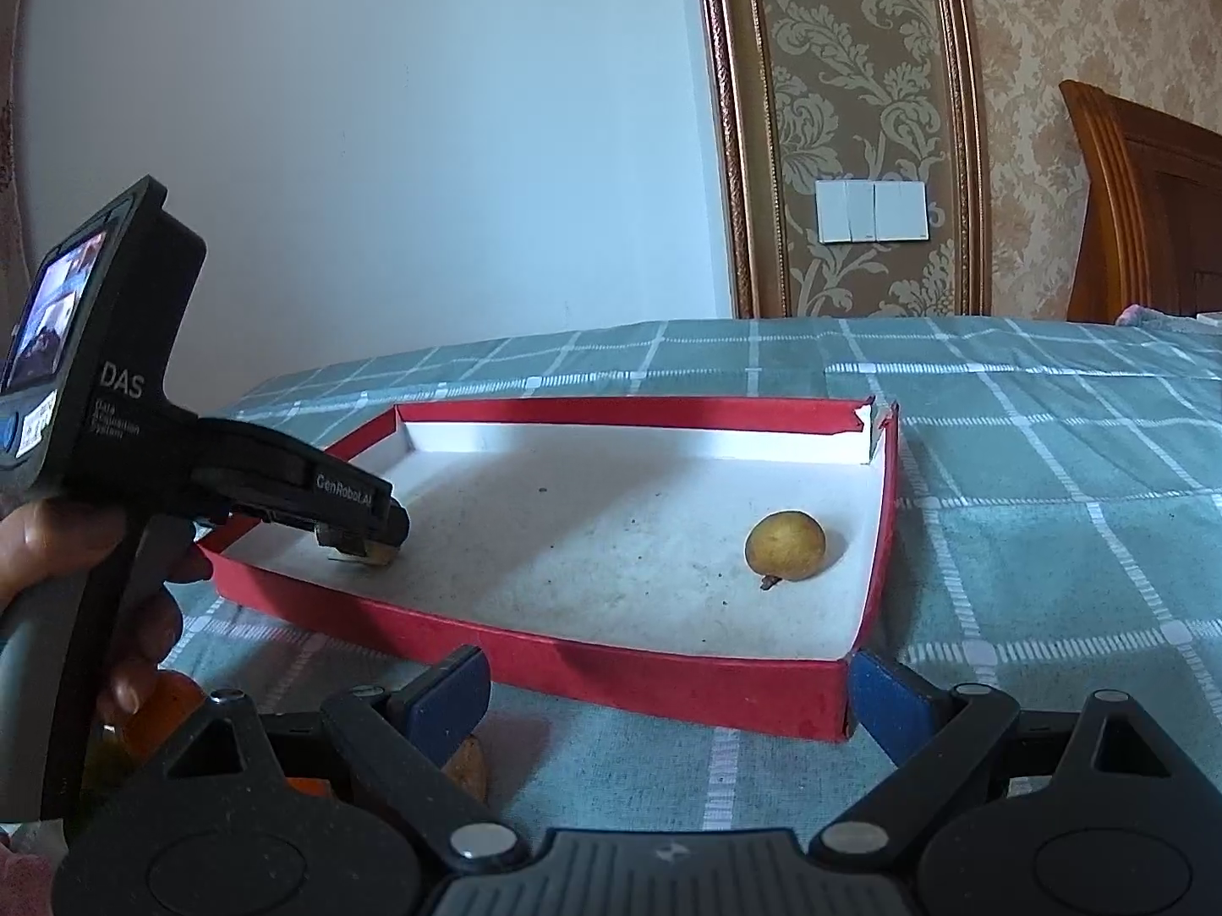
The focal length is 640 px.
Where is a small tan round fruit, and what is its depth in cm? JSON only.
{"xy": [786, 547], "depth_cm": 23.0}
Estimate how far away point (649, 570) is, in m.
0.262
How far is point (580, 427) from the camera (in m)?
0.360
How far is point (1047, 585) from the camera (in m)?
0.221
